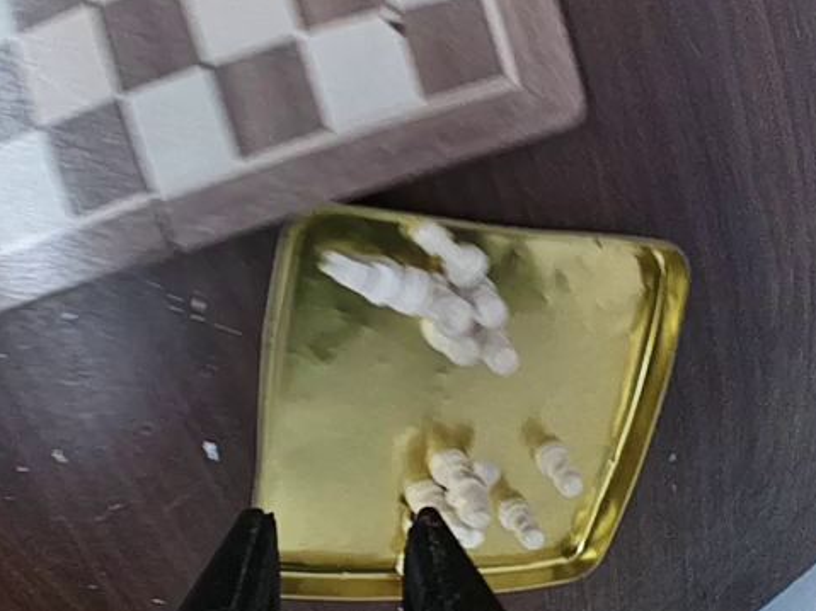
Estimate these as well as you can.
Operator: Along the gripper's forward direction, how far do the fingertips have left to the shiny gold tray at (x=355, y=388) (inches)?
Robot: 4.4 inches.
Operator: Relative to the gripper, how far over to the left or right is the shiny gold tray (inches)?
Robot: Right by 0.3 inches.
